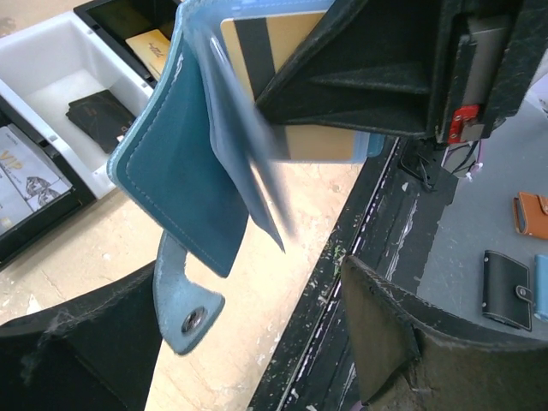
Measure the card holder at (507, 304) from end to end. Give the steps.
Real size ≈ 10.6 cm
Opposite edges: (506, 324), (509, 257)
Size in pixels = √((509 − 506)² + (324 − 257)²) = 67 px
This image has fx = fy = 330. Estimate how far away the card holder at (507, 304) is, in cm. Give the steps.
Depth = focal length × real size ÷ size in pixels = 330 × 10.6 ÷ 67 = 52.2 cm
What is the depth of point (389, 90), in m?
0.126
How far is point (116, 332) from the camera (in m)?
0.090
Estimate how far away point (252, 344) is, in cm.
39.5
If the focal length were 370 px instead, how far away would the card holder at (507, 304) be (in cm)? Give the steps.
Depth = focal length × real size ÷ size in pixels = 370 × 10.6 ÷ 67 = 58.5 cm
